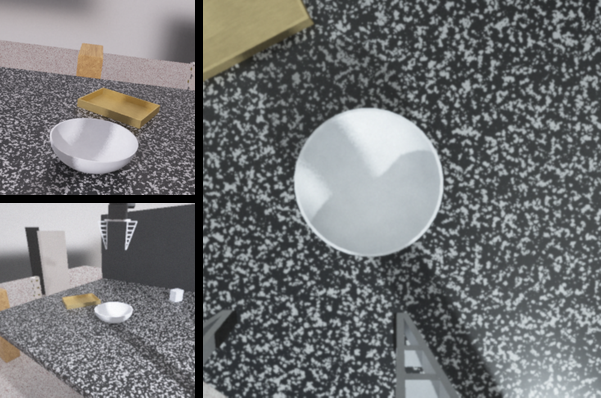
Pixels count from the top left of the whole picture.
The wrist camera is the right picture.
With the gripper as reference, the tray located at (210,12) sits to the left.
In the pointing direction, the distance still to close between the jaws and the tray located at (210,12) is 33.5 cm.
